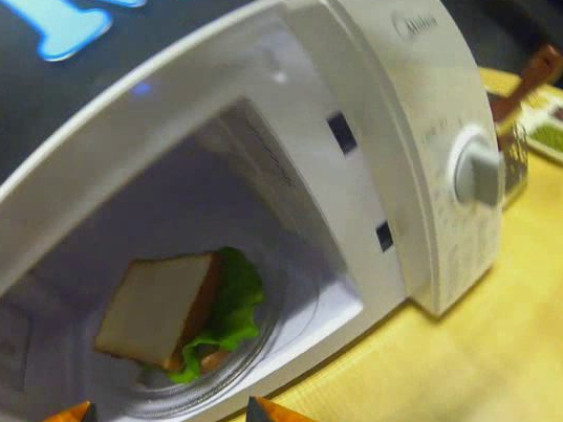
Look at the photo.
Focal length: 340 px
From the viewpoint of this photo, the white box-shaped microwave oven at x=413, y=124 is 14.8 cm away.
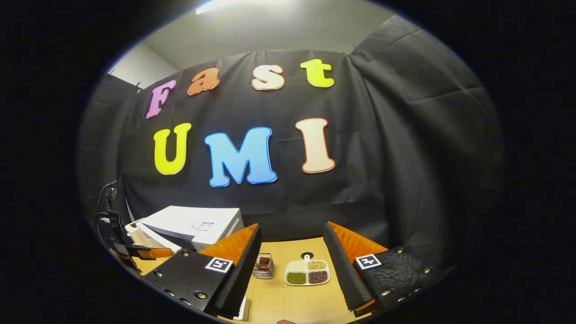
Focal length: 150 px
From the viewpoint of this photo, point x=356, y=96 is 68.6 cm away.
